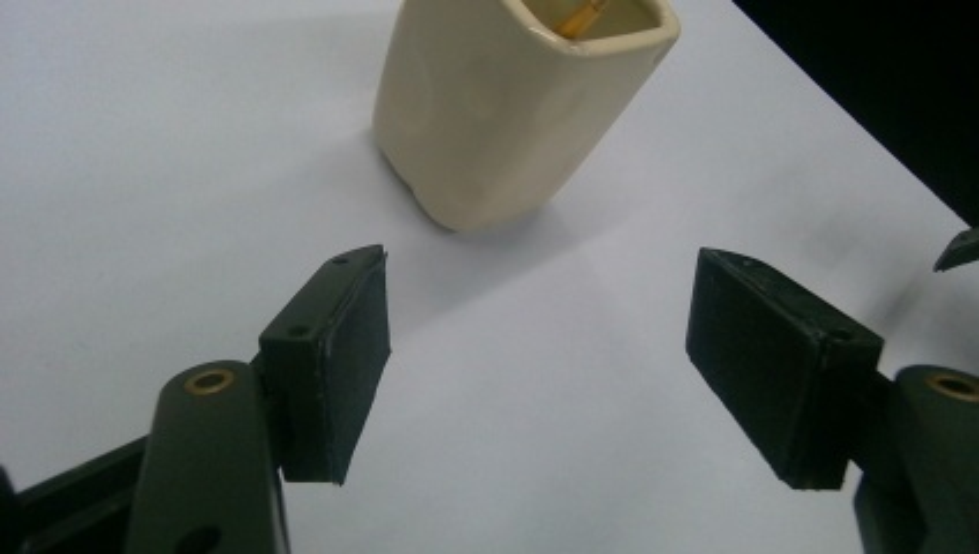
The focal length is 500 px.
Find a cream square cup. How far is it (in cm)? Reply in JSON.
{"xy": [504, 98], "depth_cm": 16.6}
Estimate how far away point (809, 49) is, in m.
0.542
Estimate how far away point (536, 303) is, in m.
0.237
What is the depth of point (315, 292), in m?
0.086
